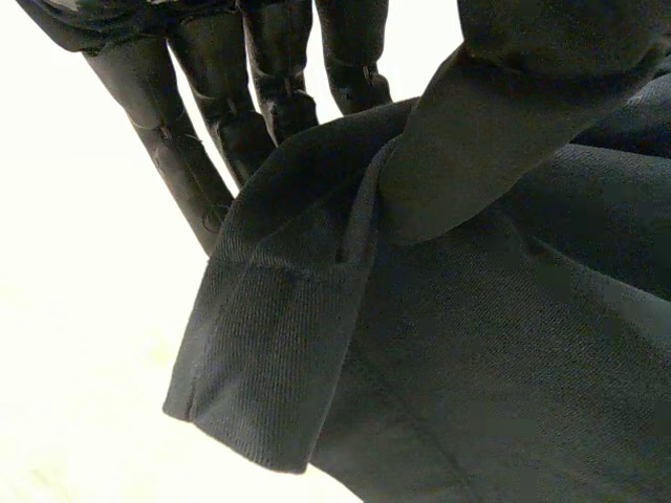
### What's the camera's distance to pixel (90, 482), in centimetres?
Roughly 57.9 centimetres.

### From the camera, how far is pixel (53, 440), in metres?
Roughly 0.580 metres from the viewpoint.

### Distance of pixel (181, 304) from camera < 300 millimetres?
nope

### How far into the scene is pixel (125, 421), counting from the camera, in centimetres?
Its depth is about 60.1 centimetres.

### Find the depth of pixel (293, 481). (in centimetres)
Roughly 63.7 centimetres from the viewpoint.

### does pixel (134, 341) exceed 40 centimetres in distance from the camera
yep

